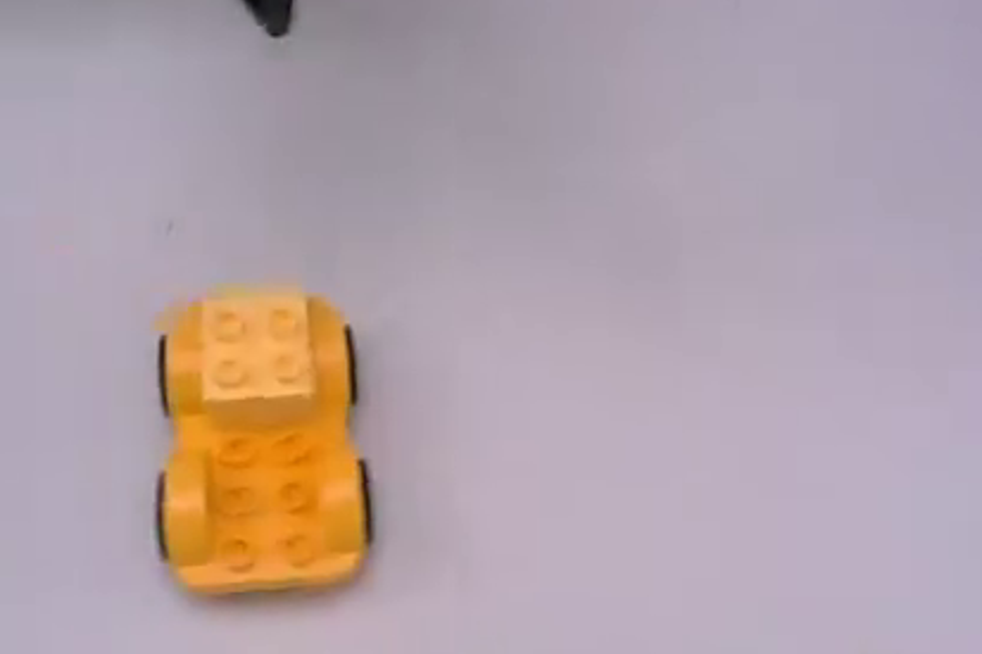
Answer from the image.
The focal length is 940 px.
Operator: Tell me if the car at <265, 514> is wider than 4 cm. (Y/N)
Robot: Y
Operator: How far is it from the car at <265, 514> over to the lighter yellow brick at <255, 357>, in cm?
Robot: The car at <265, 514> and the lighter yellow brick at <255, 357> sit about 4.5 cm from each other.
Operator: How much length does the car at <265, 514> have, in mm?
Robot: Measured end to end, the car at <265, 514> is approximately 89 mm.
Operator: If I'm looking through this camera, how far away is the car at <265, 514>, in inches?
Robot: The camera is separated from the car at <265, 514> by 10.5 in.
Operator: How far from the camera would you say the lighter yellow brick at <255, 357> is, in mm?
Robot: In camera coordinates, the lighter yellow brick at <255, 357> has a depth of 271 mm.
